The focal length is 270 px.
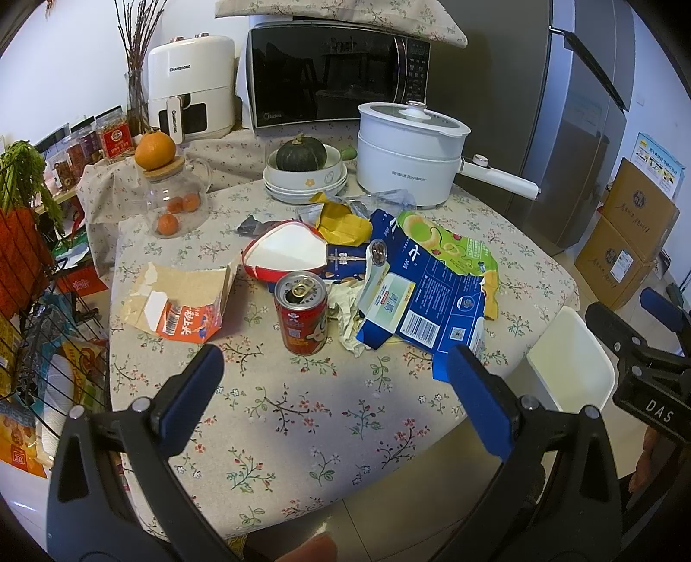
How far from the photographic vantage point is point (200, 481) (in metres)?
0.17

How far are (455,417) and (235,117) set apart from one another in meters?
0.80

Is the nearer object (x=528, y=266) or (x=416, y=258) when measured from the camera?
(x=416, y=258)

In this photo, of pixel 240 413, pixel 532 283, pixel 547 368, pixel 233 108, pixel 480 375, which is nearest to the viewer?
pixel 480 375

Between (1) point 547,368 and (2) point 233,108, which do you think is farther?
(2) point 233,108

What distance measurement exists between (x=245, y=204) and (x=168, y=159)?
0.18 meters

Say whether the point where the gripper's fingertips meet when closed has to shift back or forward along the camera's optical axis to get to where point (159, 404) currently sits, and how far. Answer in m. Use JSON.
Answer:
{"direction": "back", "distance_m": 0.067}

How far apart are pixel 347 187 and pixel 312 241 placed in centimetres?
25.7

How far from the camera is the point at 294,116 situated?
1.716ft

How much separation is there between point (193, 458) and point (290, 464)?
98 millimetres

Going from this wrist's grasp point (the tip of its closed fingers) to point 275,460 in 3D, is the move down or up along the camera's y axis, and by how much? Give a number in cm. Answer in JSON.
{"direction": "down", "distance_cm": 14.1}

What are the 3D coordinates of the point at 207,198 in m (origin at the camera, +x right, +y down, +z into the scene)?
(-0.279, -0.164, 0.525)

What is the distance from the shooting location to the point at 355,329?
0.932 feet

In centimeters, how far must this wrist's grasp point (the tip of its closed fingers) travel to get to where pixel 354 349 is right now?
15.9

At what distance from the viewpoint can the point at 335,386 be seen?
0.857 feet

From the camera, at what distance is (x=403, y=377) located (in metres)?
0.27

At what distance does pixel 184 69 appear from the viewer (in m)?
0.40

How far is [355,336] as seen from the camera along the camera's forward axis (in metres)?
0.28

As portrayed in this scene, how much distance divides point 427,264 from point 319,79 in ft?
1.54

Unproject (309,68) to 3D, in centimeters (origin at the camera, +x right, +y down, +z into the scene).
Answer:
(-5.5, -44.2, 45.1)

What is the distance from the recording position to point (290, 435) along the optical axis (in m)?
0.22

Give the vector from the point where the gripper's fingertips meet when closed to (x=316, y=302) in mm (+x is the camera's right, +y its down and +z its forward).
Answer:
(-16, -9, 105)

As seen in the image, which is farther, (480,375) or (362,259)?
(362,259)

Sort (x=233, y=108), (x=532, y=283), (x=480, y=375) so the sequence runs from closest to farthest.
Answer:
1. (x=480, y=375)
2. (x=532, y=283)
3. (x=233, y=108)

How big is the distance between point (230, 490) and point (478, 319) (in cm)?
32.2

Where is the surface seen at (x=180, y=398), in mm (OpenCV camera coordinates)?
(-51, 42, 70)

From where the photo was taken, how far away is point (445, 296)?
313 mm
